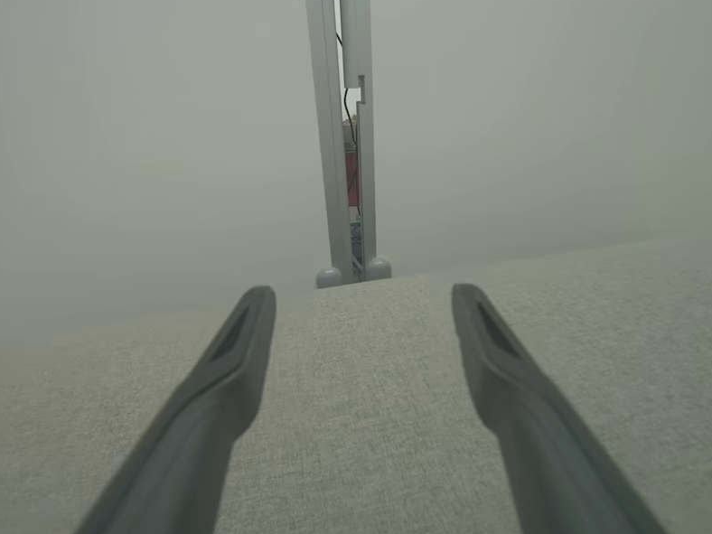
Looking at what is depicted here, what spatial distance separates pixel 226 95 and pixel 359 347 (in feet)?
1.294

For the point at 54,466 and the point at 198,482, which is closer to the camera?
the point at 198,482

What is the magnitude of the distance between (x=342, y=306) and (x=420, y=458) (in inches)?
5.91

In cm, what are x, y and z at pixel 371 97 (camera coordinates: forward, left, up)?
(57.2, -2.2, 22.0)

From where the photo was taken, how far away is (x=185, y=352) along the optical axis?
29.8 centimetres

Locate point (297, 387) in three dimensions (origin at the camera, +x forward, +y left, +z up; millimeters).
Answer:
(254, 33, -69)

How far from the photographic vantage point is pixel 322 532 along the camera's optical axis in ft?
0.578

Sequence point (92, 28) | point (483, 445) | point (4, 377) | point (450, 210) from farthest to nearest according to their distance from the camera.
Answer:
point (450, 210) > point (92, 28) > point (4, 377) > point (483, 445)

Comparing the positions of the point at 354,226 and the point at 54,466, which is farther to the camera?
the point at 354,226

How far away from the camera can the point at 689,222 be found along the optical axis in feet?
2.405

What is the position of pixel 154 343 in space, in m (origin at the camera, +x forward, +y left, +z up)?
(0.310, 0.139, -0.053)

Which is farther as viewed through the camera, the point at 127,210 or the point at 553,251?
the point at 553,251

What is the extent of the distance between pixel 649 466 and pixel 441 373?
4.21 inches

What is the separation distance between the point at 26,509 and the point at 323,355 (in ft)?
0.528

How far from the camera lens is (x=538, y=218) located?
686 millimetres

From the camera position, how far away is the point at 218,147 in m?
0.561

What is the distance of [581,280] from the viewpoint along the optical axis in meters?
0.346

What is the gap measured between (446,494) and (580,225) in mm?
634

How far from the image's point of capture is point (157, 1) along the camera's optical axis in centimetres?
48.3

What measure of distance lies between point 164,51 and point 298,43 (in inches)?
5.98

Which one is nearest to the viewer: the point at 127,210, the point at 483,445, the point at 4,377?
the point at 483,445

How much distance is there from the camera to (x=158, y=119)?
53.5 cm

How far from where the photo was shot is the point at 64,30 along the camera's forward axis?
1.574 ft
